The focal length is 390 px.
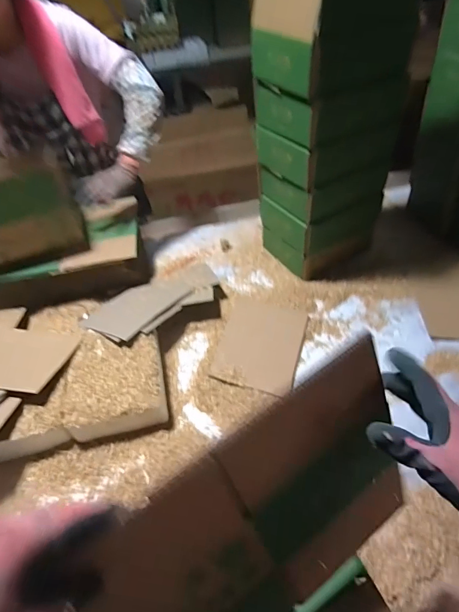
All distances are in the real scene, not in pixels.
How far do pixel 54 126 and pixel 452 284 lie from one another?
3.800 ft

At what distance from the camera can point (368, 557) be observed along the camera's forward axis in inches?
23.47

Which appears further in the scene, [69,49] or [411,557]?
[69,49]

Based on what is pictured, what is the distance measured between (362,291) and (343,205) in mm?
235

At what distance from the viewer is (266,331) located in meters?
0.944

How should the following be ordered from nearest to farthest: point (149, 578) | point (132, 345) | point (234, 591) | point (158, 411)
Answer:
1. point (149, 578)
2. point (234, 591)
3. point (158, 411)
4. point (132, 345)

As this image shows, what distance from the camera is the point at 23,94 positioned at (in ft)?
3.387

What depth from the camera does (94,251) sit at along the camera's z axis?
100.2 centimetres

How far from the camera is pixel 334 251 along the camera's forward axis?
1.018 metres

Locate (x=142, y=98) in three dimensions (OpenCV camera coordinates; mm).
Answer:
(-227, -546, 1029)

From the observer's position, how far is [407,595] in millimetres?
566

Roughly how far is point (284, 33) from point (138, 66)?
19.14 inches

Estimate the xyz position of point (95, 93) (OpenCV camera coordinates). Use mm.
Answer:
(-379, -606, 1115)

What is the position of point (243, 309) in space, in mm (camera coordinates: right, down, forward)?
(36, 10, 996)

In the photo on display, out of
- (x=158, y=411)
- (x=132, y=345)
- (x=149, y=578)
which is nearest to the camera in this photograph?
(x=149, y=578)

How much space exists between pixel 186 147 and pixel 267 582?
1.885 m

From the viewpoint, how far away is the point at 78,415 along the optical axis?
0.740 m

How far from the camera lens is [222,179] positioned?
2.006m

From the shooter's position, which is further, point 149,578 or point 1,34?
point 1,34

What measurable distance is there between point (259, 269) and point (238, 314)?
196 millimetres

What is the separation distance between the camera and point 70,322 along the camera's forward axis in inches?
39.60

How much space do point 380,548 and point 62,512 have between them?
1.802 feet

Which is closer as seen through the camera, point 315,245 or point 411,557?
point 411,557
